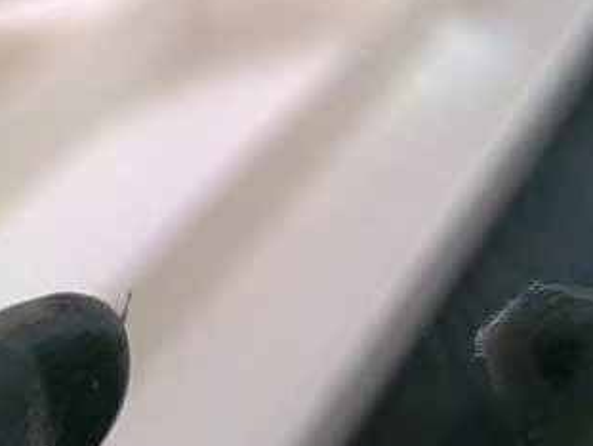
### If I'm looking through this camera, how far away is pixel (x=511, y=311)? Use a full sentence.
In this image, the depth of pixel (x=511, y=311) is roughly 9.9 cm.

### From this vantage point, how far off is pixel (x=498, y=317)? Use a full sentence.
From the lens, pixel (x=498, y=317) is about 10.5 cm away.

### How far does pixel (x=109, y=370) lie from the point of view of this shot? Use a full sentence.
The camera sees pixel (x=109, y=370) at a depth of 9.1 cm.

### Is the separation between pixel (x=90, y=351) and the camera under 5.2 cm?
no

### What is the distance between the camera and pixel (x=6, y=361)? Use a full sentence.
From the viewpoint of this photo, pixel (x=6, y=361) is 7.2 cm away.

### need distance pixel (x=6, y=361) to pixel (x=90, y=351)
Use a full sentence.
Between pixel (x=6, y=361) and pixel (x=90, y=351), the distance is 1.5 cm.

